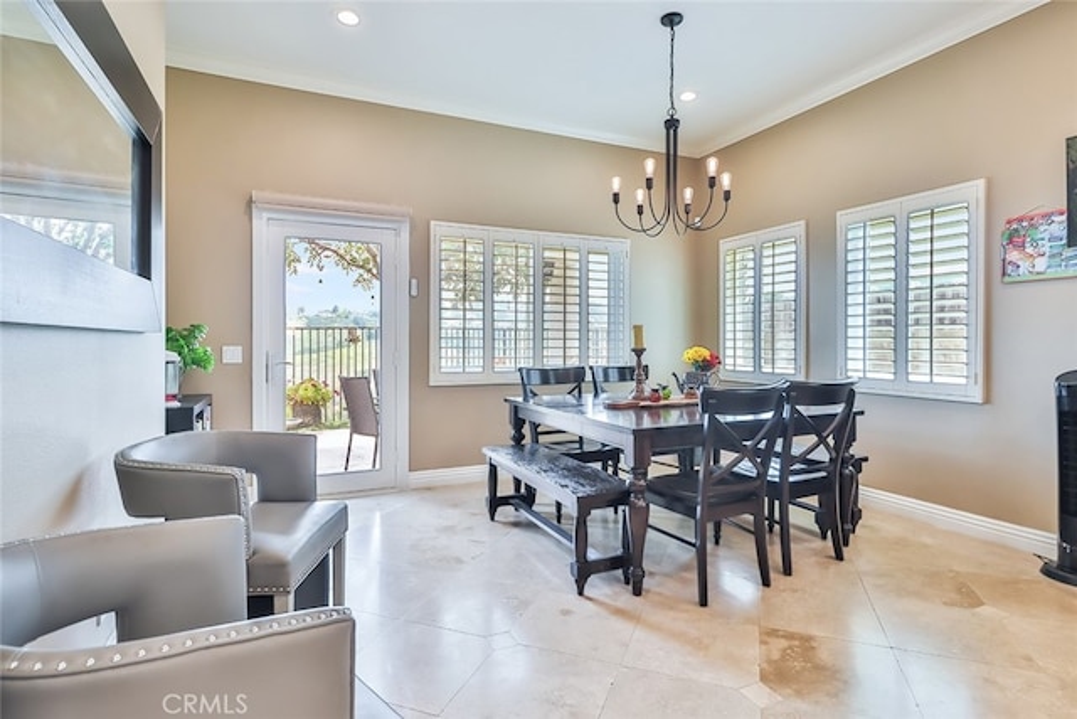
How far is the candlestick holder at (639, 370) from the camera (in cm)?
348.0
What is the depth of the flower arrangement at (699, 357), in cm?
356.2
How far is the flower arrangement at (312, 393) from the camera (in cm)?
417.2
